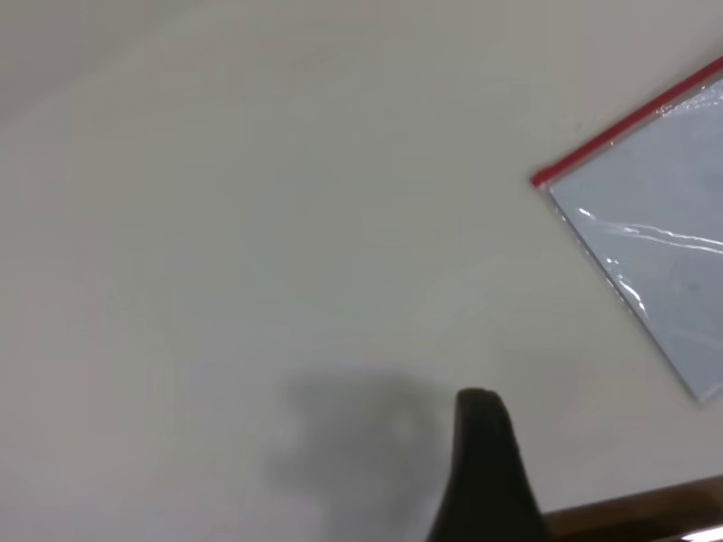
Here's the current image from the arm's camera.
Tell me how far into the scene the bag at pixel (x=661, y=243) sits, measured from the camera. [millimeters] Around 592 millimeters.
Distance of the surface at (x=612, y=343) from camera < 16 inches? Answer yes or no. No.
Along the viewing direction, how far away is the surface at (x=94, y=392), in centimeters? Around 58.3 centimeters.
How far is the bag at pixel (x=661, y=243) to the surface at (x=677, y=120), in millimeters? Around 111 millimeters.
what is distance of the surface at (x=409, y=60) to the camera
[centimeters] Around 62.3 centimeters.
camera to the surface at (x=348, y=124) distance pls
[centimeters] Around 61.5 centimeters.
